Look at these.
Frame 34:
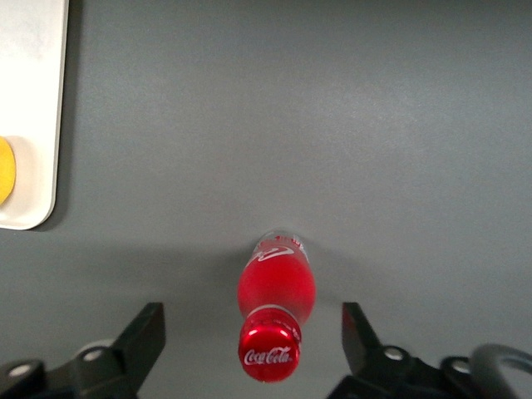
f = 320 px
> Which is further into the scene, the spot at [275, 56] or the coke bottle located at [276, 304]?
The spot at [275, 56].
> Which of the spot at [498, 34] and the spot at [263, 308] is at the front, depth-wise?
The spot at [263, 308].
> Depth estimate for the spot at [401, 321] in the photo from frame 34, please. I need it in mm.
312 millimeters.
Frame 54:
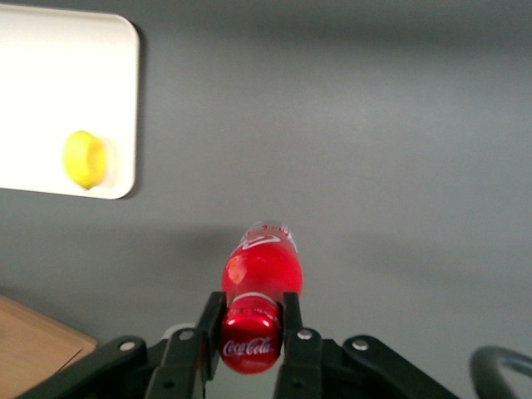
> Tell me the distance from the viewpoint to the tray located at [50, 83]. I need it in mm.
477 millimeters.
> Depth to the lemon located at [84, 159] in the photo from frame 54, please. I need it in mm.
447 millimeters.
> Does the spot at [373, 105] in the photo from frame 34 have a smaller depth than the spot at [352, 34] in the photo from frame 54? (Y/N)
Y.
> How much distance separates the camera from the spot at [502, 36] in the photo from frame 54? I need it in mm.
449 millimeters.
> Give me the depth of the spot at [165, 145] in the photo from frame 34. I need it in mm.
311 millimeters.
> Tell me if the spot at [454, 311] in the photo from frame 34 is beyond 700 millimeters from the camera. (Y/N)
N.
